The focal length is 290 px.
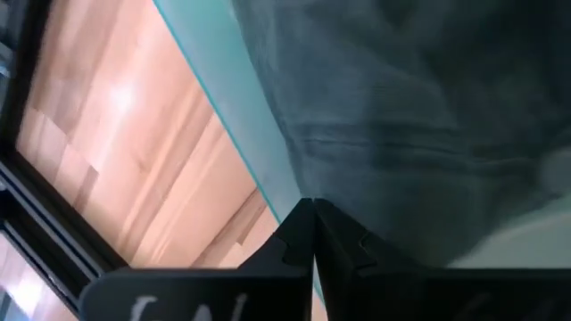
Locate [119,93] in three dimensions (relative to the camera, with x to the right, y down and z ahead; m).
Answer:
(-0.134, -0.056, 0.227)

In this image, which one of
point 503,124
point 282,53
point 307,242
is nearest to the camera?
point 307,242

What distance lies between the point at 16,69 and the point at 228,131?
0.210 meters

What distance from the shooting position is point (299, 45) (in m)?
0.154

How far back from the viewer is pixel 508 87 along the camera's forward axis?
12.7cm

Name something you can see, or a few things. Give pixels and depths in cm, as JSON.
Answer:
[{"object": "hat", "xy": [410, 106], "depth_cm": 14.1}]

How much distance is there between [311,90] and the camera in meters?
0.157

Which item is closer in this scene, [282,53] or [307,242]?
[307,242]

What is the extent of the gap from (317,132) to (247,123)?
53 mm

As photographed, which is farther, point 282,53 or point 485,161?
point 282,53

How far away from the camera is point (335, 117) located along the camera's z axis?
0.505ft

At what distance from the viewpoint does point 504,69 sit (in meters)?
0.126

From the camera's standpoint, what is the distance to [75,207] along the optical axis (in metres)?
0.274

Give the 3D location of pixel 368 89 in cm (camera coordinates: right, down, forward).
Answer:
(4.1, -3.7, 14.6)

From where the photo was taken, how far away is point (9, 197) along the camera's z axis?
0.284 m

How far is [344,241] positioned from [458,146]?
0.323 feet

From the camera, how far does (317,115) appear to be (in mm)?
158
